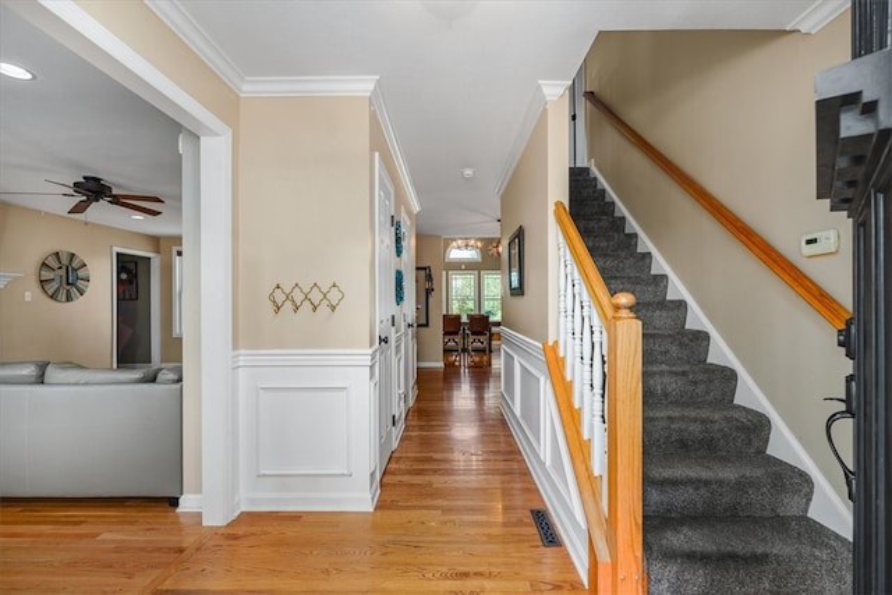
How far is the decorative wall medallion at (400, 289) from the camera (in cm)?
379.7
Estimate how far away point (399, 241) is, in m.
3.76
